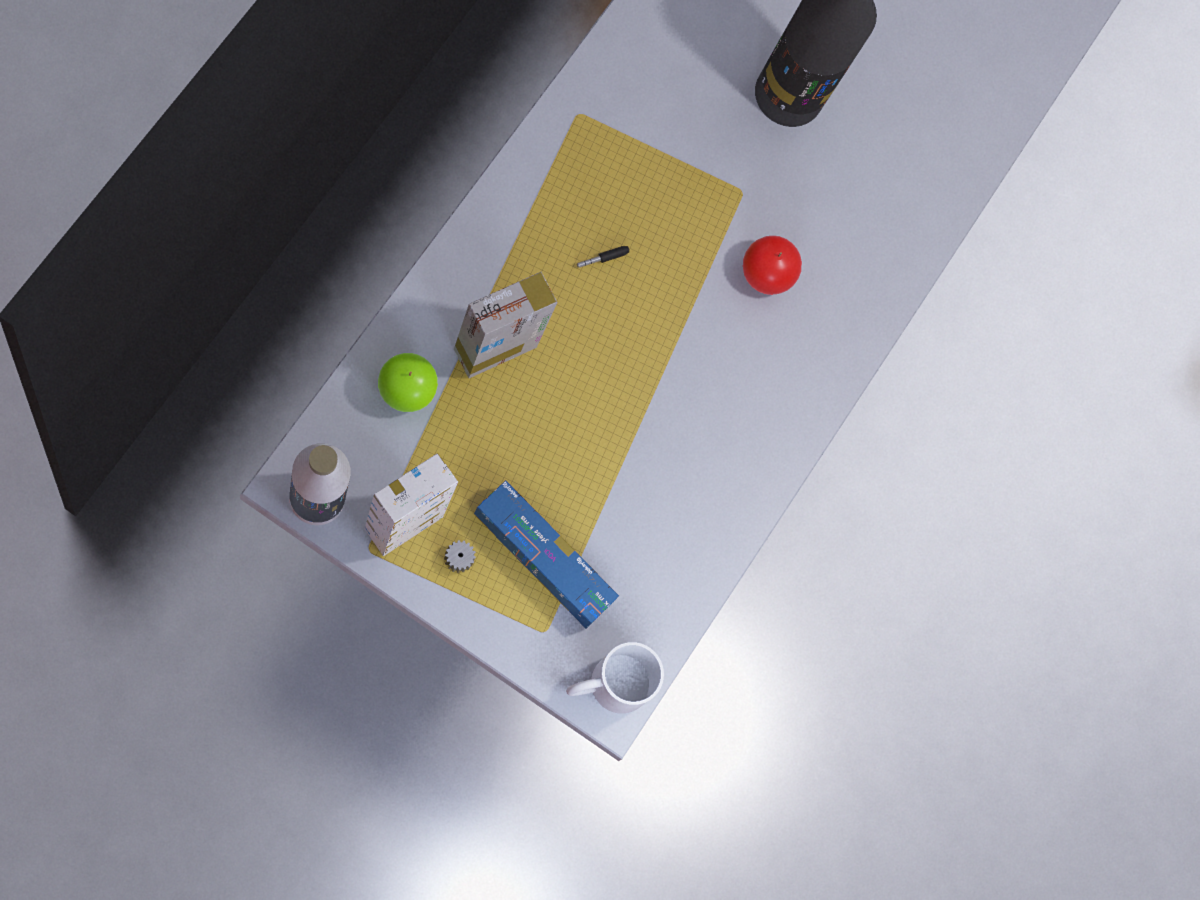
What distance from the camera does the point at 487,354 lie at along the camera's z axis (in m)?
2.447

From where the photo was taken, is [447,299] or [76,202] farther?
[76,202]

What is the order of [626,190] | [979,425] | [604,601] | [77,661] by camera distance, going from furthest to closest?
1. [979,425]
2. [77,661]
3. [626,190]
4. [604,601]

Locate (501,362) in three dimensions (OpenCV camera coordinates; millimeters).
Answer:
(-115, -102, 2522)

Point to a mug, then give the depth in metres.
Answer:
(624,678), 2.457 metres

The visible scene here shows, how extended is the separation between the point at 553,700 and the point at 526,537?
0.187 m

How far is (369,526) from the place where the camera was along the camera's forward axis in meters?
2.418

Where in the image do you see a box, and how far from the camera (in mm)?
[545,554], 2440 mm

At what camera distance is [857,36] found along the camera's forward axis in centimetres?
243.8

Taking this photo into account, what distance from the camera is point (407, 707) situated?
327.1 centimetres

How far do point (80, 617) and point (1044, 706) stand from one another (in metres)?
1.509

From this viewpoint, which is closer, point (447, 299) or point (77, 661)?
point (447, 299)

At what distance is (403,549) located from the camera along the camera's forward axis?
2456 mm

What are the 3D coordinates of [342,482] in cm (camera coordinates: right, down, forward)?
(-27.7, 3.5, 232.1)

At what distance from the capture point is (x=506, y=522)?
2442 millimetres

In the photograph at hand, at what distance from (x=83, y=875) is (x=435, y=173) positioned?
1224 millimetres

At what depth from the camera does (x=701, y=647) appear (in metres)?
3.369

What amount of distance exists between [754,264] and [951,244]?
27.5cm

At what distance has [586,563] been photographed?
2.445 meters
